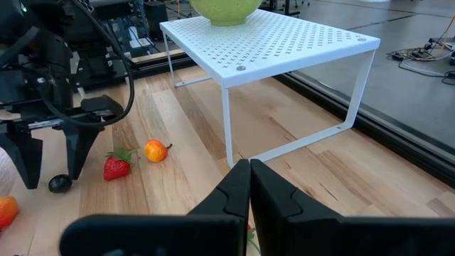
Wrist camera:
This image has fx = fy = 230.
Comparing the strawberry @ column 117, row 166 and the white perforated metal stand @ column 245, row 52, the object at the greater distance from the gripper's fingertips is the strawberry.
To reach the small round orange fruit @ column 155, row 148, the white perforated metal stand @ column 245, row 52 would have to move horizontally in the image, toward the left.
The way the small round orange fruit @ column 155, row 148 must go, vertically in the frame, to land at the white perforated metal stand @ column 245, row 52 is up.
